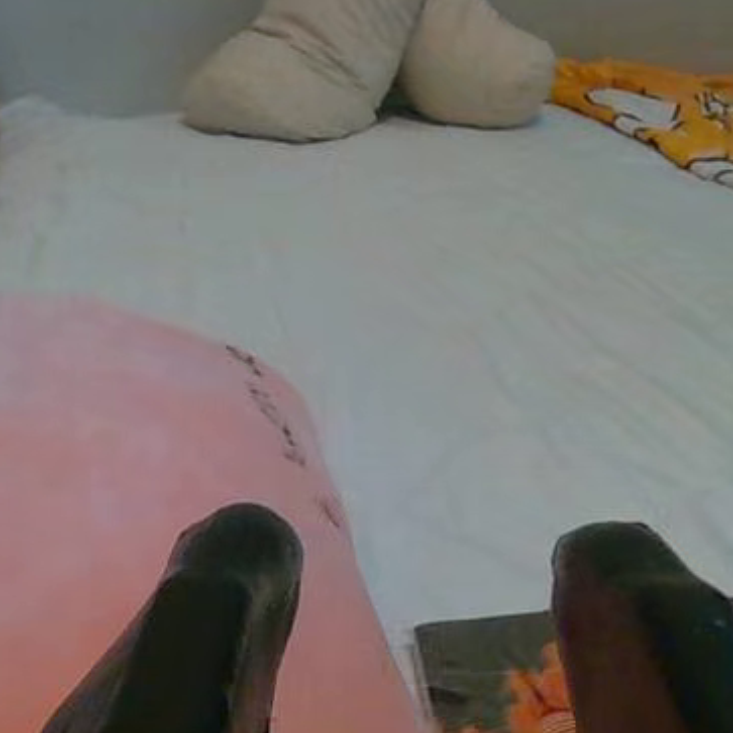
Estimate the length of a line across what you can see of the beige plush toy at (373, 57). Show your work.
Actual size ≈ 41.1 cm
Endpoints: (213, 57), (552, 57)
Size in pixels = 552 - 213 = 339 px
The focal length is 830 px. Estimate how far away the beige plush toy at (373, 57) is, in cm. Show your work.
Depth = focal length · actual size / size in pixels = 830 · 41.1 / 339 = 100.6 cm
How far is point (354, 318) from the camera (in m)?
0.571
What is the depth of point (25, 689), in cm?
13.6
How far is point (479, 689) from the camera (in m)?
0.297
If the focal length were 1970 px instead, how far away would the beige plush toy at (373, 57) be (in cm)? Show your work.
Depth = focal length · actual size / size in pixels = 1970 · 41.1 / 339 = 238.8 cm
